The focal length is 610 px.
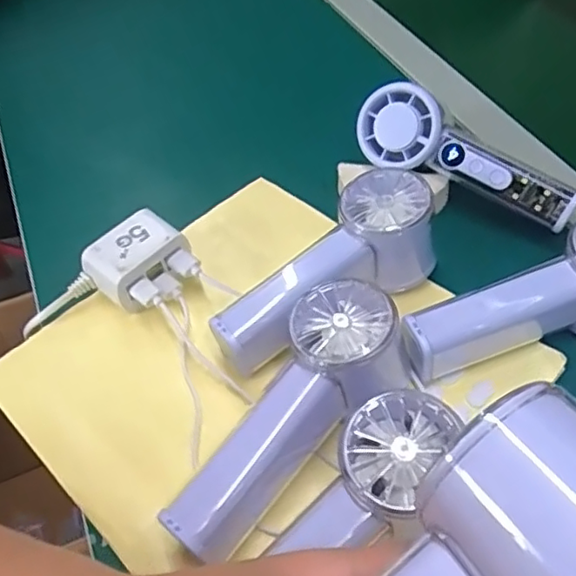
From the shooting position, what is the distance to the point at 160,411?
0.345 meters

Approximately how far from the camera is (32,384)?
1.191 ft

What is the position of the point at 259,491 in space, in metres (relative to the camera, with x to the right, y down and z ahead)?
(-0.013, 0.094, 0.282)

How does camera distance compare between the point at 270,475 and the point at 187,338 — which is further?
the point at 187,338

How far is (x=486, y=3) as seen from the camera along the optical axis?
4.991 ft

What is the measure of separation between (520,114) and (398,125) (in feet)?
5.484

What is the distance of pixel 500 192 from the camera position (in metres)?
0.400

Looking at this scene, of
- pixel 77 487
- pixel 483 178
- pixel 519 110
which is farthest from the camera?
pixel 519 110

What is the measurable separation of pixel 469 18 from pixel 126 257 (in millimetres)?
1476

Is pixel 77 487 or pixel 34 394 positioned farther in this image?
pixel 34 394

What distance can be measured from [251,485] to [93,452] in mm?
103

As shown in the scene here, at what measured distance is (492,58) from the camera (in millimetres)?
1732

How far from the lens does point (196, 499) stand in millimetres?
271

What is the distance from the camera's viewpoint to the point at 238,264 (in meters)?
0.427

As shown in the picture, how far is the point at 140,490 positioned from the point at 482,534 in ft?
0.700

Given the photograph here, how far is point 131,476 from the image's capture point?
32.4 cm

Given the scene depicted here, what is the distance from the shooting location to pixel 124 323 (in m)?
0.386

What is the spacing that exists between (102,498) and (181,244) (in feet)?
0.518

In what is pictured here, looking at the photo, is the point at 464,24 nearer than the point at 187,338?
No

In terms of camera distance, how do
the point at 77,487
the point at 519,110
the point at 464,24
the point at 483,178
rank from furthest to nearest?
the point at 519,110
the point at 464,24
the point at 483,178
the point at 77,487

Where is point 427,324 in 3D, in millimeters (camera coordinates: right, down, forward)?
(76, 20, 331)

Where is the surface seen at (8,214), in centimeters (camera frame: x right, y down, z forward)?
(-38.8, -10.2, 84.5)

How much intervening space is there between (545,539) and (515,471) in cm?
1.6
